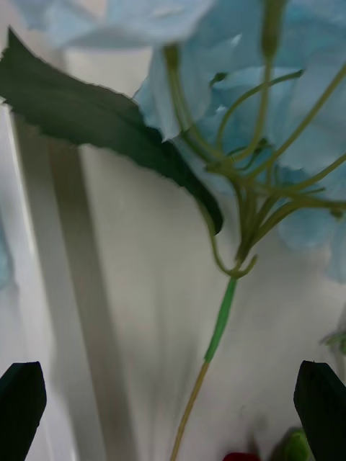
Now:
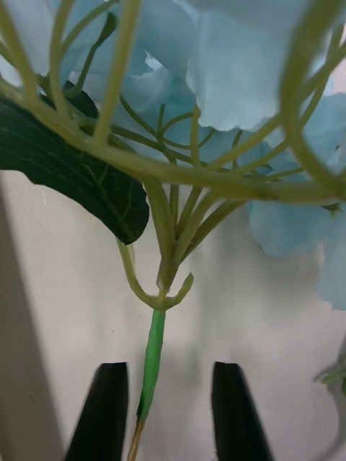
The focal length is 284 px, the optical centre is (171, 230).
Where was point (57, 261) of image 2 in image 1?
[129, 250]
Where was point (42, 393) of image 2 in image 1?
[111, 355]
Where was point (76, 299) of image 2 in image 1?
[143, 280]
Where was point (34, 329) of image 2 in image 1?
[108, 304]
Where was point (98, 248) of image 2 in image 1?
[162, 241]
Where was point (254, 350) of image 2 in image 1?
[277, 320]
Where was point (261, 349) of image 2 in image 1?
[282, 319]
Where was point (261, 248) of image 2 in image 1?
[284, 243]
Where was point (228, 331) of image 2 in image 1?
[258, 305]
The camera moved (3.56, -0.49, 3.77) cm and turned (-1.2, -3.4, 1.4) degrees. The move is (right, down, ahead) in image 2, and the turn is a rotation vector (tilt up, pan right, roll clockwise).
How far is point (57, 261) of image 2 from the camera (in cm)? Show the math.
Same point in image 1: (129, 250)
Lens distortion: small
Without the rotation = (129, 250) rotated by (1.2, 3.4, -1.4) degrees = (147, 245)
Shift in x = 147 - 57 = 90 px
Pixels from centre = 147 - 171 = -24 px
Depth = (focal length * move right - pixels from centre * move ahead) / shift = (284 * 3.56 - (-24) * 3.77) / 90 = (1011.04 - (-90.48)) / 90 = 1101.52 / 90 = 12.2 cm
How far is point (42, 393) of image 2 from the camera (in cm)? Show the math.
Same point in image 1: (111, 355)
Lens distortion: small
Without the rotation = (111, 355) rotated by (1.2, 3.4, -1.4) degrees = (132, 348)
Shift in x = 132 - 42 = 90 px
Pixels from centre = 132 - 171 = -39 px
Depth = (focal length * move right - pixels from centre * move ahead) / shift = (284 * 3.56 - (-39) * 3.77) / 90 = (1011.04 - (-147.03)) / 90 = 1158.07 / 90 = 12.9 cm
